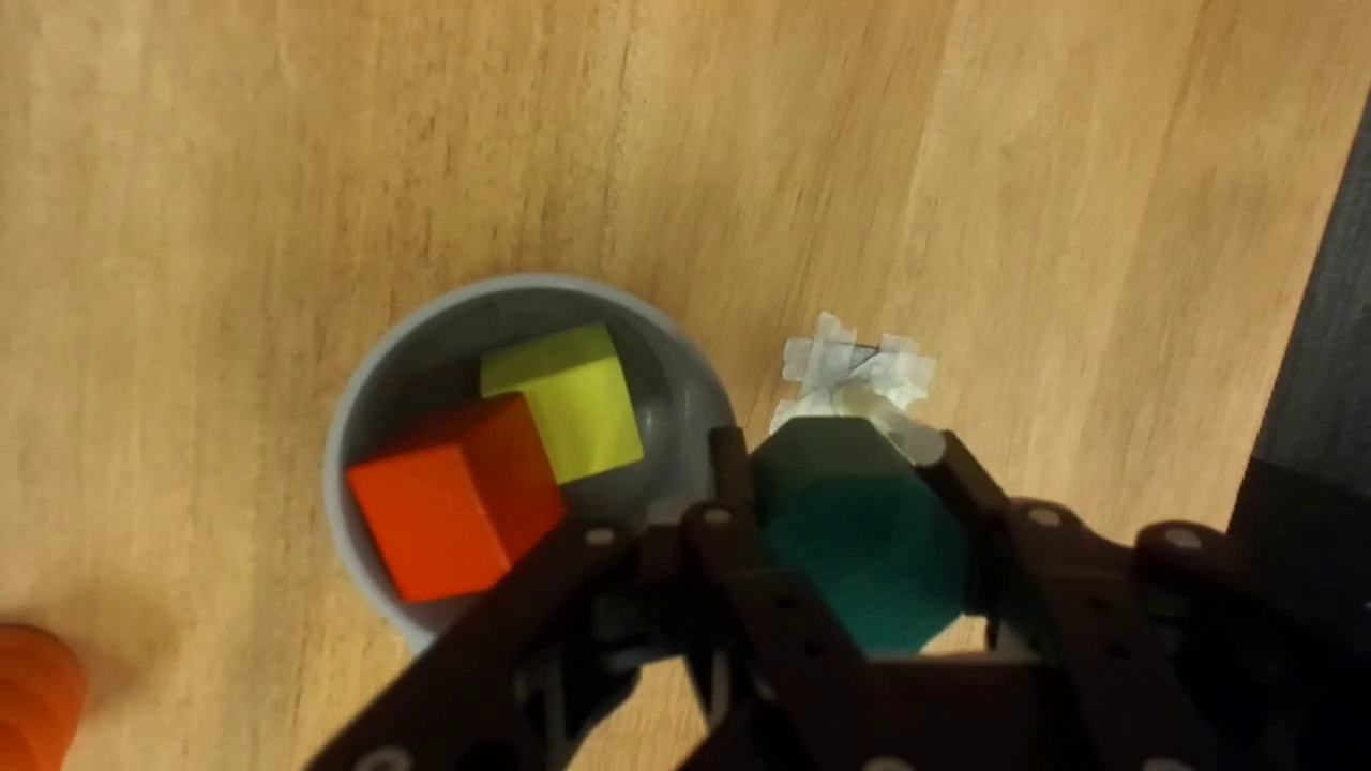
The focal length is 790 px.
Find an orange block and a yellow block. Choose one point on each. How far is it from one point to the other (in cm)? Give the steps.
Orange block: at (433, 524), depth ≈ 15.0 cm
Yellow block: at (587, 418), depth ≈ 18.7 cm
Gap across the image ≈ 3.1 cm
Depth gap = 18.7 - 15.0 = 3.7 cm
Distance = sqrt(gap across the image^2 + depth gap^2) = sqrt(3.1^2 + 3.7^2) = 4.8 cm
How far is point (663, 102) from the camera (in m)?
0.21
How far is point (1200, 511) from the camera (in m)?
0.27
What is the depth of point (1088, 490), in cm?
26.0
